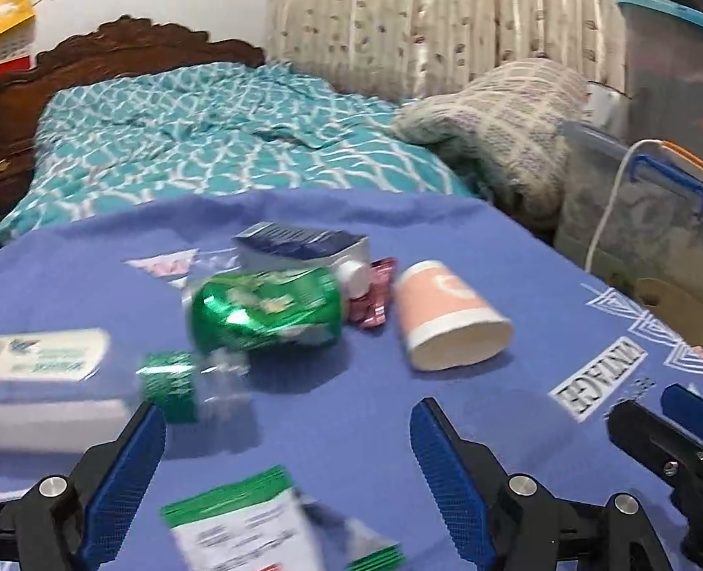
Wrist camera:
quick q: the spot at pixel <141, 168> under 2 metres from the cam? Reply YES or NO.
YES

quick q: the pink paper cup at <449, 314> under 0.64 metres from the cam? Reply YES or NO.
YES

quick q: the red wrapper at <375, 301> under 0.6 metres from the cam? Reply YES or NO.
YES

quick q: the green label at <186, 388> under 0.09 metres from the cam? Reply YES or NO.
NO

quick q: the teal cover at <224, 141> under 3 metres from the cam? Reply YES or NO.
YES

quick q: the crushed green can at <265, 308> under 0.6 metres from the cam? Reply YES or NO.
YES

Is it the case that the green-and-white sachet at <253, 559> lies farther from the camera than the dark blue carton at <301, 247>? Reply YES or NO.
NO

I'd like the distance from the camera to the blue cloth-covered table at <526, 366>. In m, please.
0.300

